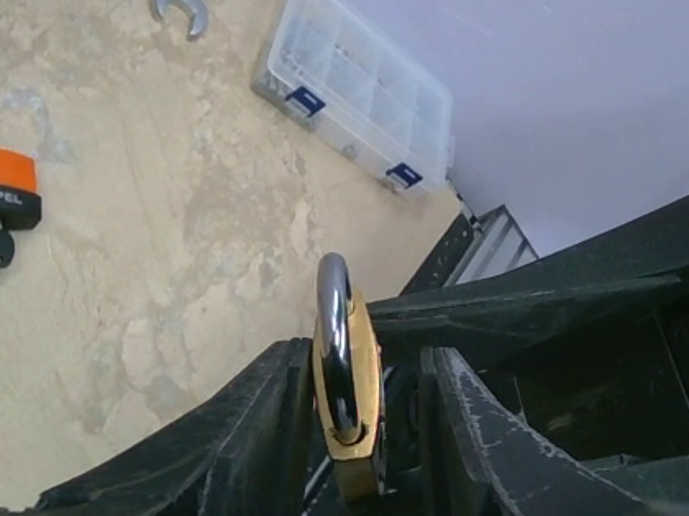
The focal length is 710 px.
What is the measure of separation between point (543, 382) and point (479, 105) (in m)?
0.585

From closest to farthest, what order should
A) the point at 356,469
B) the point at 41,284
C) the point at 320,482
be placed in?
the point at 356,469 → the point at 41,284 → the point at 320,482

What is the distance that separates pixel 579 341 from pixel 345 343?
8.9 cm

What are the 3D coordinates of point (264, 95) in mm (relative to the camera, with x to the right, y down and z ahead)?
(-66, -138, 602)

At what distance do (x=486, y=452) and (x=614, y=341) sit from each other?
0.375ft

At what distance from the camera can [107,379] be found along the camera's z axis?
43.0 cm

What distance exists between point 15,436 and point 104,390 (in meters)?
0.054

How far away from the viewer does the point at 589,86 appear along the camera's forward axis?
0.664 metres

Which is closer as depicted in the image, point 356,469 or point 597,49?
point 356,469

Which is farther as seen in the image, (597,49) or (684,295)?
(597,49)

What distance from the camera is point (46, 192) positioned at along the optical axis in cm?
44.5

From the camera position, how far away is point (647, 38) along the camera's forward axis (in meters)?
0.614

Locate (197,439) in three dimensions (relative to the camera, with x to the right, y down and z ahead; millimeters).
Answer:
(-18, 23, 92)

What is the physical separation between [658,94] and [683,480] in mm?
579

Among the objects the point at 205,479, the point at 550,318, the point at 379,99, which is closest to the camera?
the point at 205,479

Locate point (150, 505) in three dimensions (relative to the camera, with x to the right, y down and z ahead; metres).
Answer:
(-0.018, 0.023, 0.067)

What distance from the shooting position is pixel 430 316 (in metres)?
0.162

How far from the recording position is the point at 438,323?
6.38 inches

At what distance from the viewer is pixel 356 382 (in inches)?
4.91

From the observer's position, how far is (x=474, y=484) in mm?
76

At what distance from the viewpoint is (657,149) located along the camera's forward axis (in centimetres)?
66.4

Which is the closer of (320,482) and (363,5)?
(320,482)

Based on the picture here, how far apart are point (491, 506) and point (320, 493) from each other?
448 millimetres
